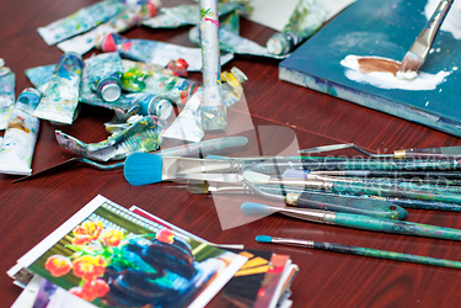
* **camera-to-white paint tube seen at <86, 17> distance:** 737 mm
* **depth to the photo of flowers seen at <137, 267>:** 485 mm
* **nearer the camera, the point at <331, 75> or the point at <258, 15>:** the point at <331, 75>
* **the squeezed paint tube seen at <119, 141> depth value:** 596 mm
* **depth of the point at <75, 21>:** 734 mm
